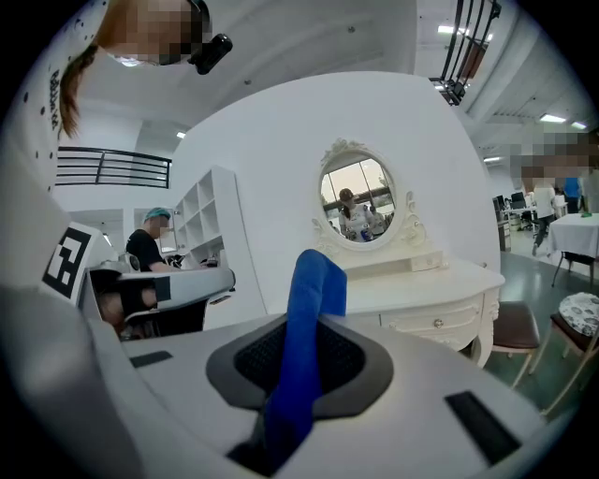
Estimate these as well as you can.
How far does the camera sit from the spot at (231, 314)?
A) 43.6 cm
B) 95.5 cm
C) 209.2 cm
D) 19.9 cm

B

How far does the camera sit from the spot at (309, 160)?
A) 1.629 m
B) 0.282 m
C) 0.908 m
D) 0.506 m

C

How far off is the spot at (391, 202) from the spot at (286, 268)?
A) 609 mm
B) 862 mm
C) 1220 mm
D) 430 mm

B

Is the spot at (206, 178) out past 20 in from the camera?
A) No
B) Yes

B

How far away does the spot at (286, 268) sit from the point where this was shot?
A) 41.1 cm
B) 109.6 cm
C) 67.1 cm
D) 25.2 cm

B

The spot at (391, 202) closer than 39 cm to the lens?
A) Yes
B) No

B

